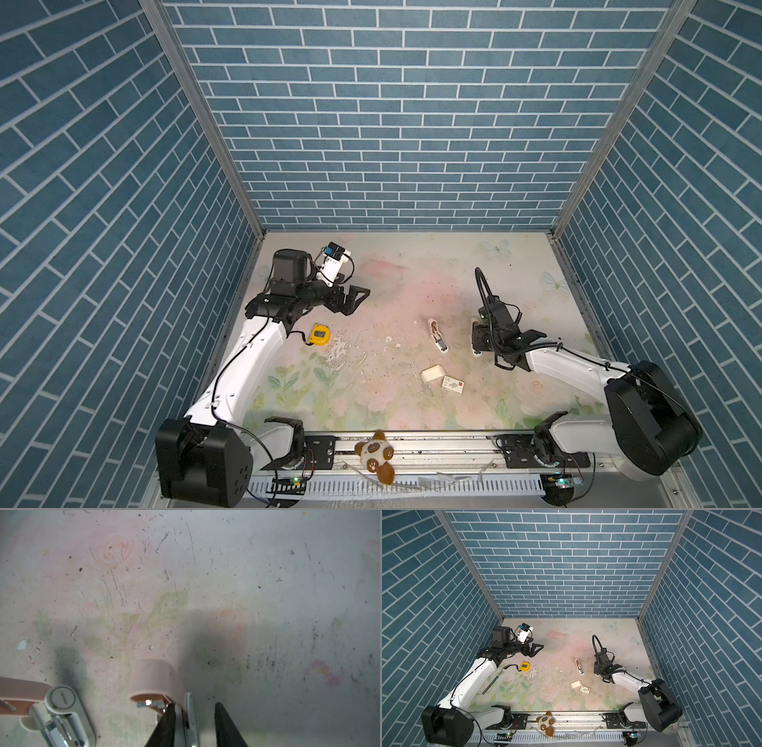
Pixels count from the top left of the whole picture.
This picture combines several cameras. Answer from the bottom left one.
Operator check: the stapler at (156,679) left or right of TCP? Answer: The stapler at (156,679) is positioned to the gripper's left.
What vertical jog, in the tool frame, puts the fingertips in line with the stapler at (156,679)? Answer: To line the gripper up with the stapler at (156,679) in its own frame, it must move 4.1 centimeters up.
